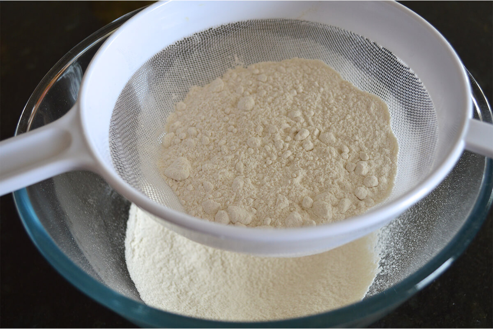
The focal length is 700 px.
1. Work out how far the fine wire mesh is from the camera's viewpoint.
14 inches
